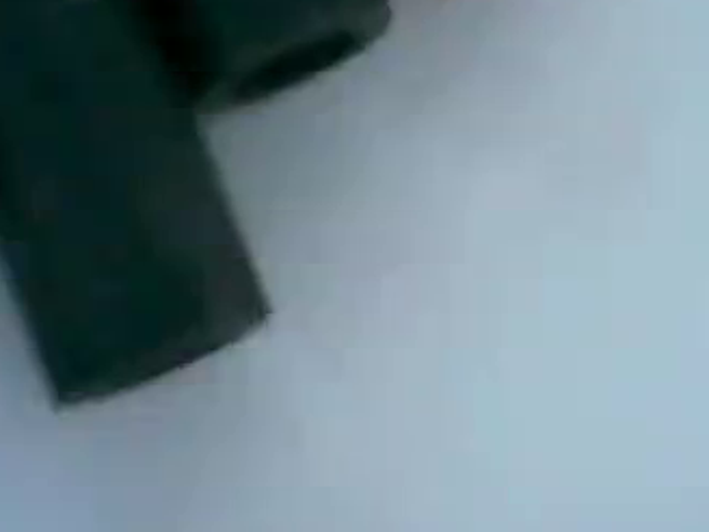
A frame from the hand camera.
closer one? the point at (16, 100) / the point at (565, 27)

the point at (16, 100)

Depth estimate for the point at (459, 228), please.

0.202 m

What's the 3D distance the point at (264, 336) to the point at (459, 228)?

0.047 m

